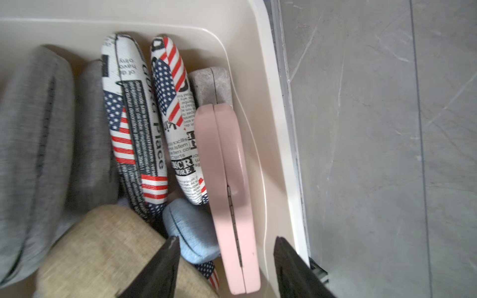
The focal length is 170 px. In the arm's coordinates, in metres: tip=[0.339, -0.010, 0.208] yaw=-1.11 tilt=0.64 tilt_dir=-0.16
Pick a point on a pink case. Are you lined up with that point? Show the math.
Pink case: pixel (230, 193)
Spot straight below the gripper: (215, 225)
Error right in the picture ≈ 0.009 m
Error up in the picture ≈ 0.022 m
Picture right, in the arm's axes = (cos(yaw), sin(yaw)) = (cos(-1.11), sin(-1.11)) = (0.445, -0.896)
Picture up, in the arm's axes = (-sin(yaw), cos(yaw)) = (0.896, 0.445)
Move = error right · picture right + error up · picture up = 0.009 · (0.445, -0.896) + 0.022 · (0.896, 0.445) = (0.024, 0.002) m
New position = tip + move = (0.339, -0.010) + (0.024, 0.002) = (0.363, -0.008) m
Distance to move = √(0.024² + 0.002²) = 0.024 m
Lined up (within 0.02 m)? 0.024 ≥ 0.02, so no
